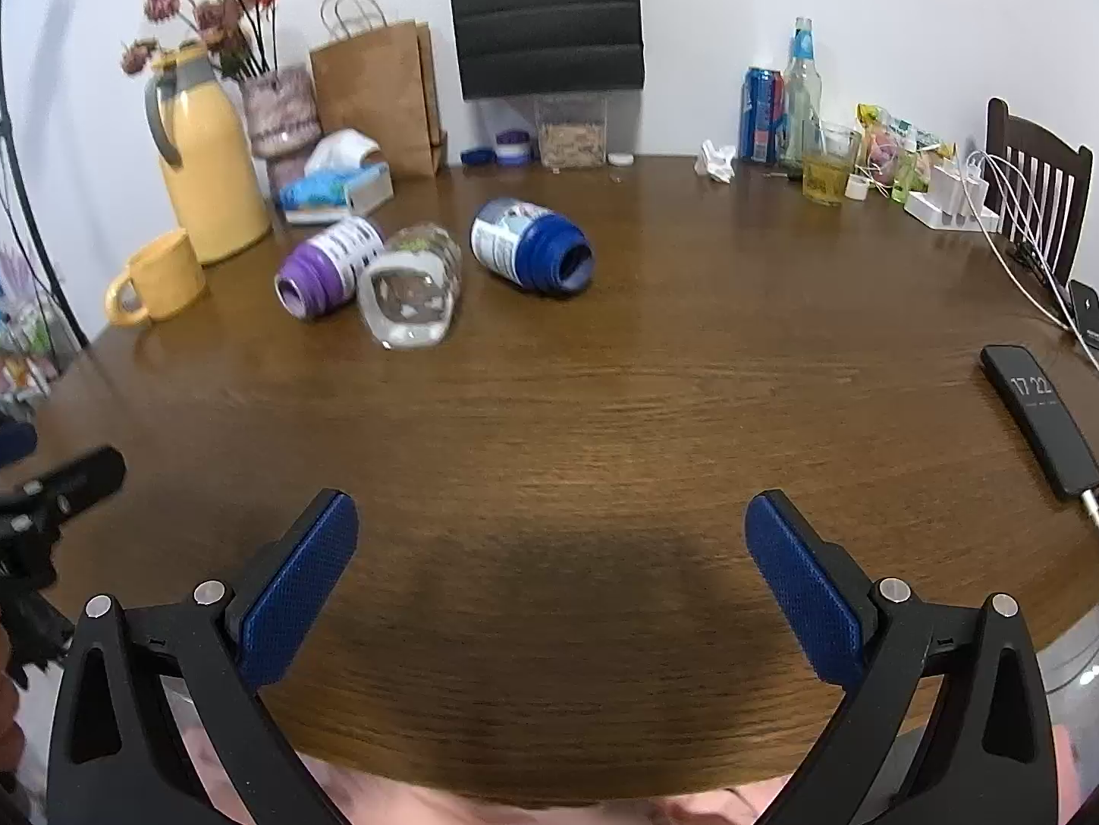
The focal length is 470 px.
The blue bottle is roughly 61 millimetres across.
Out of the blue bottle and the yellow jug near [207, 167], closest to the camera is the blue bottle.
